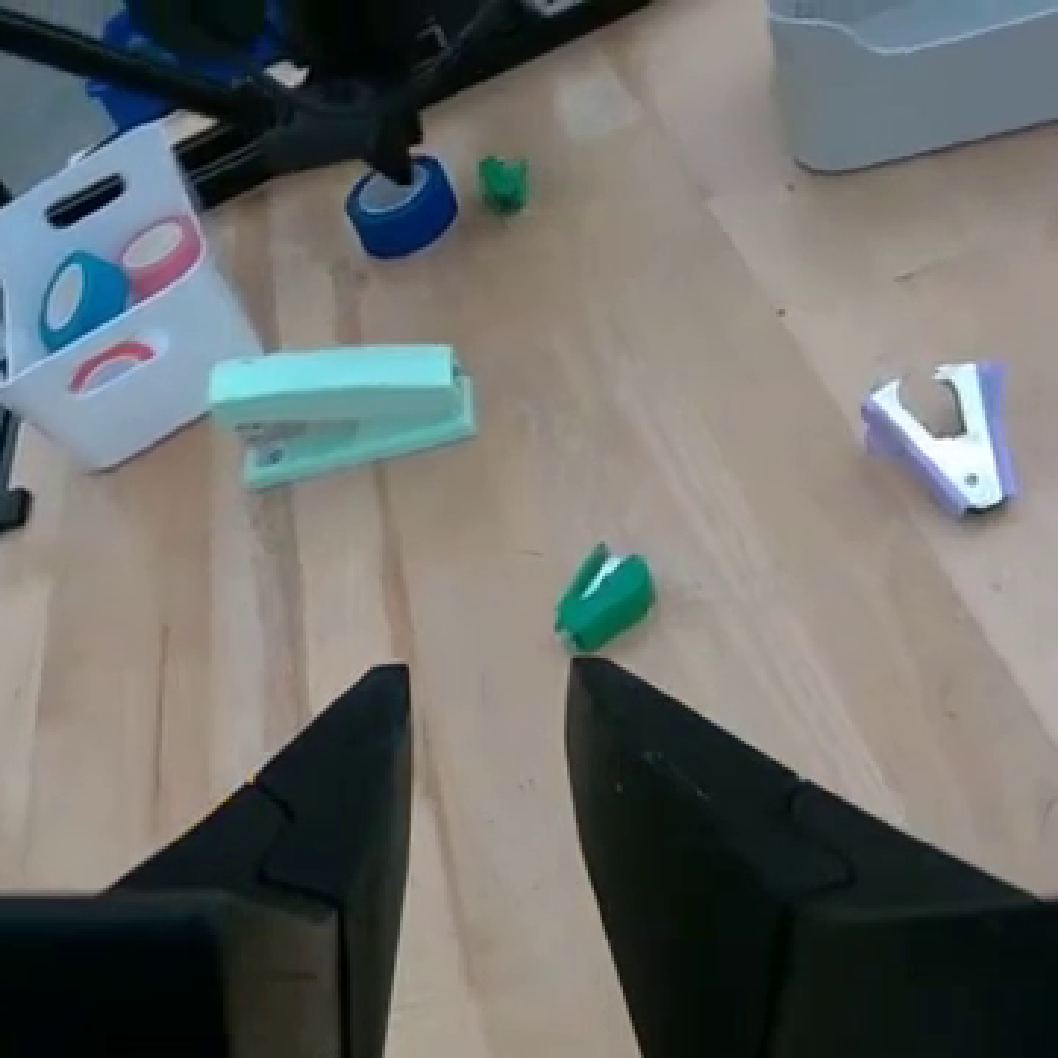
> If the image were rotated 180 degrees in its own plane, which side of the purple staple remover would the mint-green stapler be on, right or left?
right
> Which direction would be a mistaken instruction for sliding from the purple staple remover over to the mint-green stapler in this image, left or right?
right
